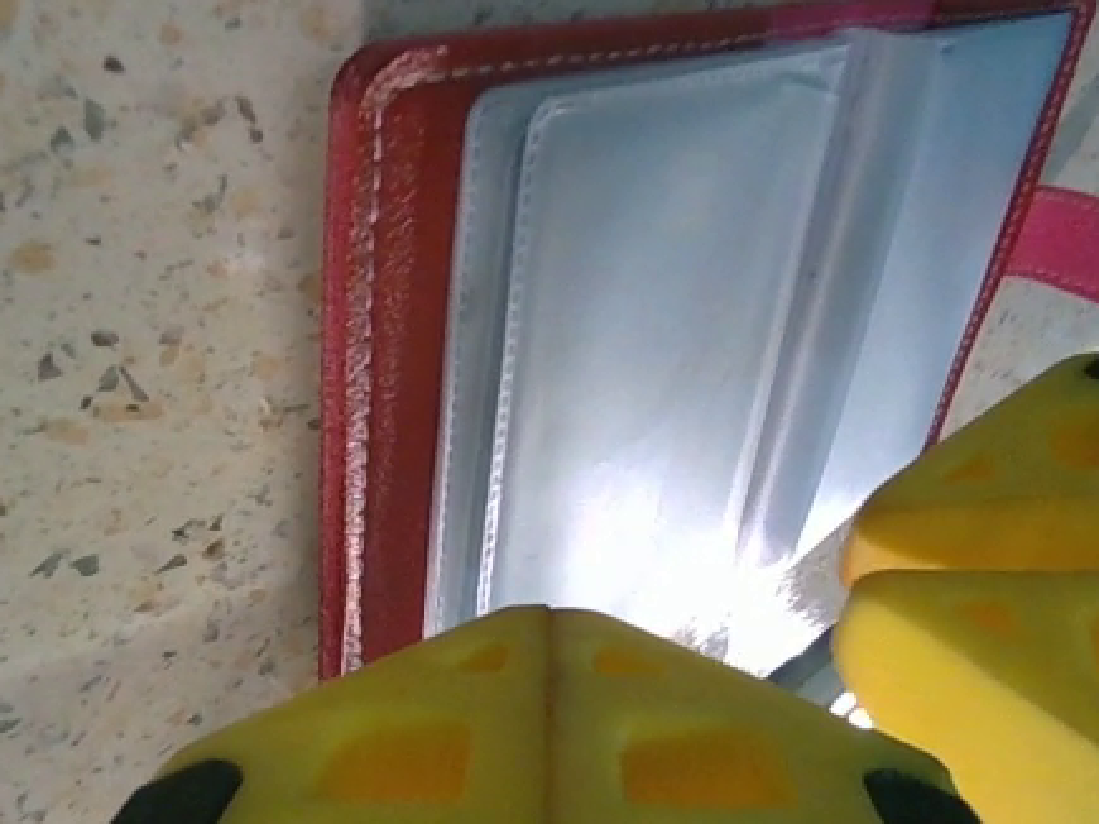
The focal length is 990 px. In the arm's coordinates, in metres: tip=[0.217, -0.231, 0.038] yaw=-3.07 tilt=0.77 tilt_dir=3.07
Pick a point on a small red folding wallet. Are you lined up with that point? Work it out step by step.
Small red folding wallet: at (387, 329)
Where the gripper would land, going straight down: (410, 538)
Offset right in the image ~ 0.001 m
Offset up in the image ~ 0.027 m
Image right, in the arm's axes = (cos(yaw), sin(yaw)) = (cos(-3.07), sin(-3.07)) = (-0.997, -0.072)
Image up, in the arm's axes = (-sin(yaw), cos(yaw)) = (0.072, -0.997)
Move = offset right * image right + offset up * image up = 0.001 * (-0.997, -0.072) + 0.027 * (0.072, -0.997) = (0.001, -0.027) m
Goal = tip + move = (0.217, -0.231) + (0.001, -0.027) = (0.218, -0.258) m
Distance to move = sqrt(0.001**2 + (-0.027)**2) = 0.027 m
Lined up (within 0.02 m)? 0.027 >= 0.02, so no
